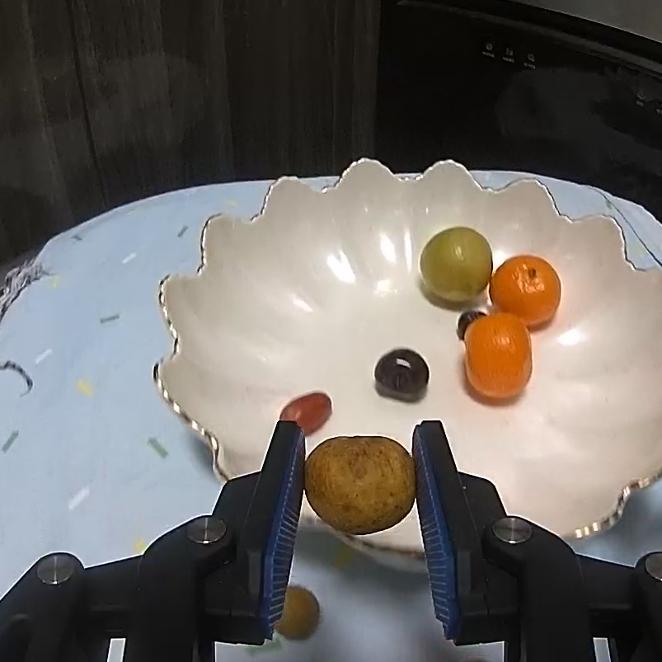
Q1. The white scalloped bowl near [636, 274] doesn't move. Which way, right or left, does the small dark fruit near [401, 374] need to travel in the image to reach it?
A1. right

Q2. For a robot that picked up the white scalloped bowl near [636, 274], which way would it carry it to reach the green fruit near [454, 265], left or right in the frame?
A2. left

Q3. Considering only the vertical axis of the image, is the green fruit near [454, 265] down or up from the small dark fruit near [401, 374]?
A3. up

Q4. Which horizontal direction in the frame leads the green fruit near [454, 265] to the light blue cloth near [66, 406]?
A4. left

